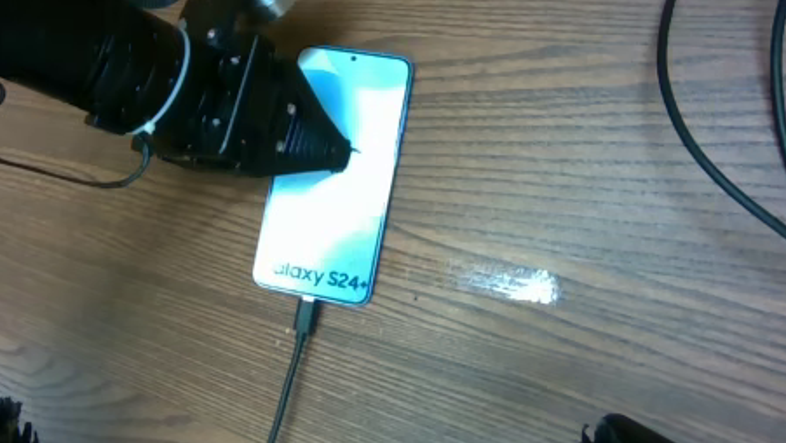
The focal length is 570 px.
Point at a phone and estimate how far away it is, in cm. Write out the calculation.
Position in the image: (326, 208)
Endpoints: (310, 295), (357, 51)
Apparent size = √((357 - 310)² + (295 - 51)²) = 248 px
Actual size ≈ 16.1 cm
Depth = focal length × actual size / apparent size = 570 × 16.1 / 248 = 37.0 cm
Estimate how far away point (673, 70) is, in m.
0.301
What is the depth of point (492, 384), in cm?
32.4
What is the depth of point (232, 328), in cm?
39.7
